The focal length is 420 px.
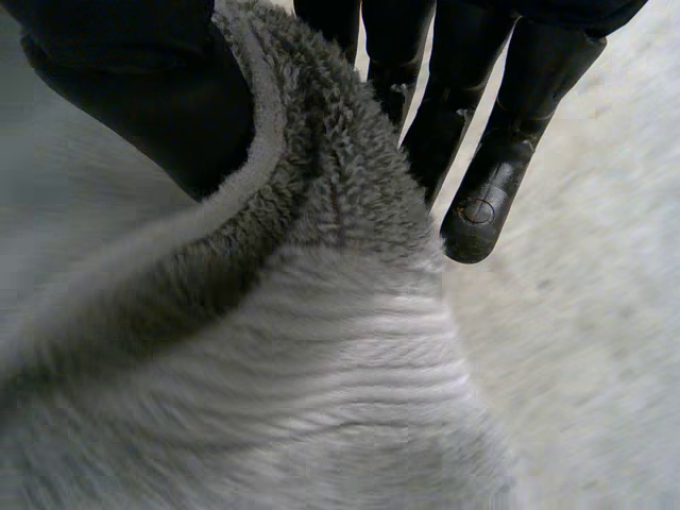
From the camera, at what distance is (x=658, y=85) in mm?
290

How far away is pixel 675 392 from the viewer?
0.898 ft

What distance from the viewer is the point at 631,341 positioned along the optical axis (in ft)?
0.918

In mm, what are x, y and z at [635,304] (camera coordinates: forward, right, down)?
(281, 203, 36)

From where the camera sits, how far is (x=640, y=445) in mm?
273

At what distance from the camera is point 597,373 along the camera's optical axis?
28.1 centimetres

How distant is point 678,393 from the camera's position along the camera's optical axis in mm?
274

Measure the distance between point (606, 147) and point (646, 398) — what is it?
17.3 cm

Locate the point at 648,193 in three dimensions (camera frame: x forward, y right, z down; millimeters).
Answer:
(286, 215, -40)

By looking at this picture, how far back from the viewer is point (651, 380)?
0.906 ft

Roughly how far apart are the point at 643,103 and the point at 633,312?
146mm

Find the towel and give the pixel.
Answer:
(320, 352)

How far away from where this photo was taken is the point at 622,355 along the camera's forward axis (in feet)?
0.918

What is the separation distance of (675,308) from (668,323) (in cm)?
1.1
